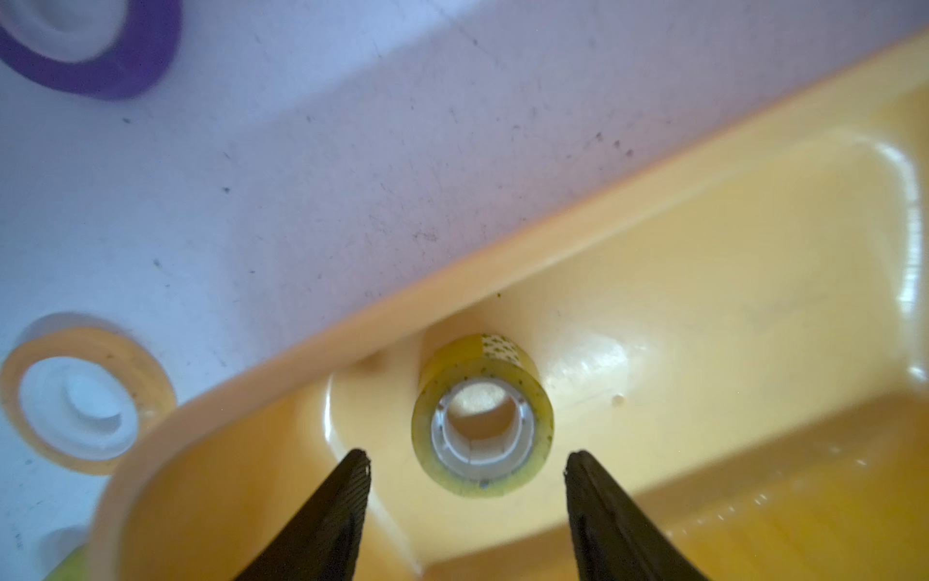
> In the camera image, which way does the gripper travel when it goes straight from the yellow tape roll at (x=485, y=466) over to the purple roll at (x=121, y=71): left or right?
left
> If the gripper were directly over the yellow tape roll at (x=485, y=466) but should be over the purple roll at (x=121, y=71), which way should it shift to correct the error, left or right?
left
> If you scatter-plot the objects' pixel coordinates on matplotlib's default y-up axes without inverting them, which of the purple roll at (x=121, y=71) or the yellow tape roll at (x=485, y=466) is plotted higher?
the yellow tape roll
